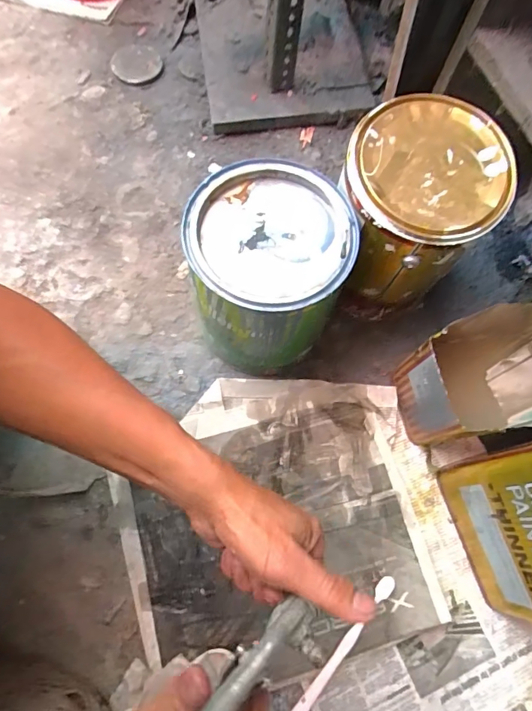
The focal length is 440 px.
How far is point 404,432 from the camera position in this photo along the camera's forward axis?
1.853ft

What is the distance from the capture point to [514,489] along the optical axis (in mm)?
394

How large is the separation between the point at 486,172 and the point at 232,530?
40.6 centimetres

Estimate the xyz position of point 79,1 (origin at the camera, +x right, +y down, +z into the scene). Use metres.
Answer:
(-0.317, -0.602, 0.782)

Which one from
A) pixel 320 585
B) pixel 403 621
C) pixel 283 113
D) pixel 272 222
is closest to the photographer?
pixel 320 585

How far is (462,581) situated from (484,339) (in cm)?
29.0

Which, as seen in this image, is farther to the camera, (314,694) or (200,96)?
(200,96)

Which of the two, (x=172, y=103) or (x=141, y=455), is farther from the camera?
(x=172, y=103)

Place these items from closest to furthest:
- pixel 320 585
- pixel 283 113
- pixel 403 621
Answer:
pixel 320 585 → pixel 403 621 → pixel 283 113

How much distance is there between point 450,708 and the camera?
464mm

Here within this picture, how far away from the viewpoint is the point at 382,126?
43.6cm

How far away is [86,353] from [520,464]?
37.0 centimetres

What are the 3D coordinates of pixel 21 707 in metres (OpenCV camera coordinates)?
(-0.232, 0.334, 0.419)

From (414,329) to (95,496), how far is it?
18.24 inches

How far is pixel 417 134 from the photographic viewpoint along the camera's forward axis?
444mm

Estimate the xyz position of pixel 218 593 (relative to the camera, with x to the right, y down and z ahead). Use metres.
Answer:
(-0.053, 0.267, 0.493)

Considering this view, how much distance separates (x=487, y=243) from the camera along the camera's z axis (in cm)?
66.1

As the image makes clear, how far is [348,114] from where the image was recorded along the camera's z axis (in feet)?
2.263

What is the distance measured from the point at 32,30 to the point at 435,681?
1083 mm

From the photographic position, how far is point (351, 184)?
0.428 metres

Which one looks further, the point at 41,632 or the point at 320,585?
the point at 41,632

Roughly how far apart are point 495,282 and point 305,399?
1.119ft

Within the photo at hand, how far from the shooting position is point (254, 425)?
0.545 m
